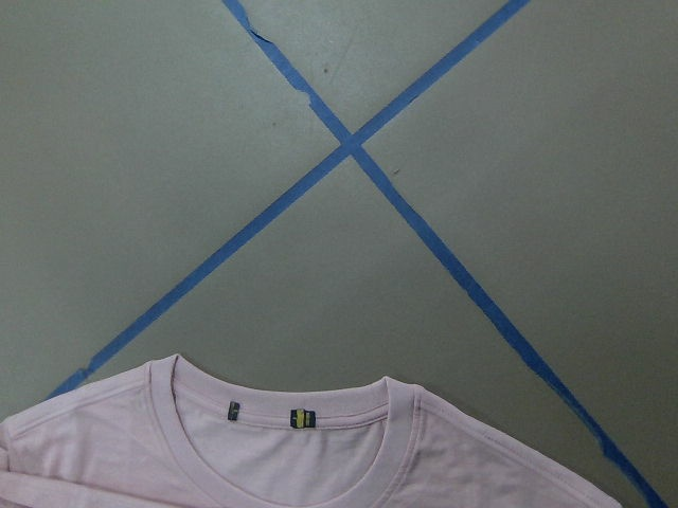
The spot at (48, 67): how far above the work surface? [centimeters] 0.0
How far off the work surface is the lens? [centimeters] 33.2
